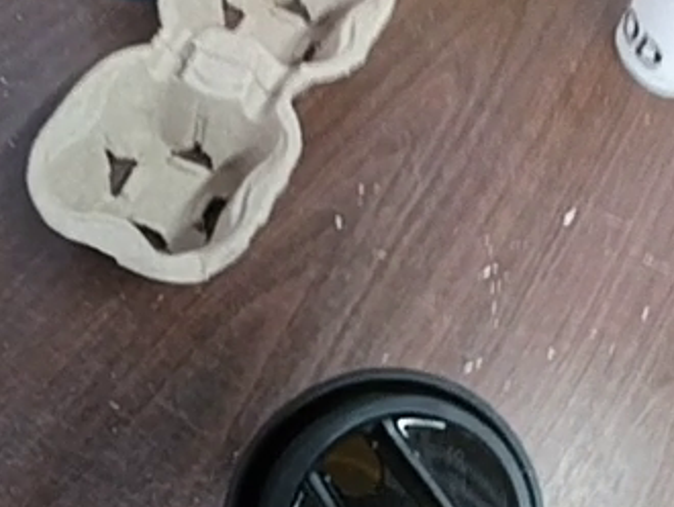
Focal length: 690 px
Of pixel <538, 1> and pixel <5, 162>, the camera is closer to pixel <5, 162>.
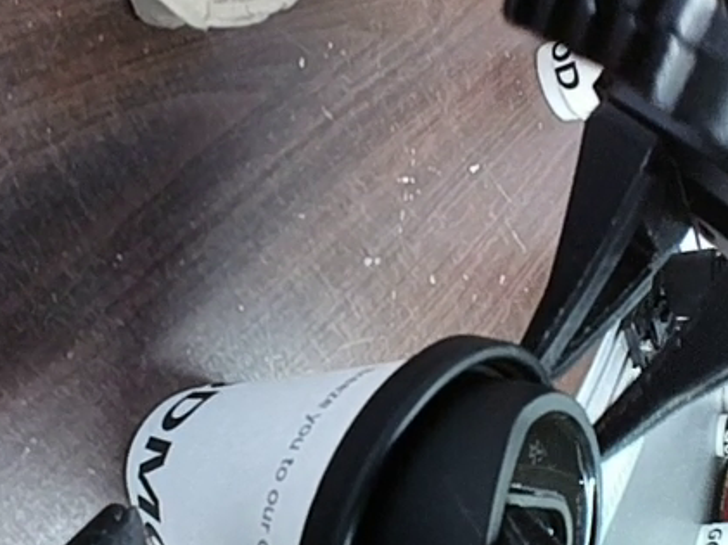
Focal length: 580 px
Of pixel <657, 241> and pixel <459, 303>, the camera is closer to pixel <657, 241>.
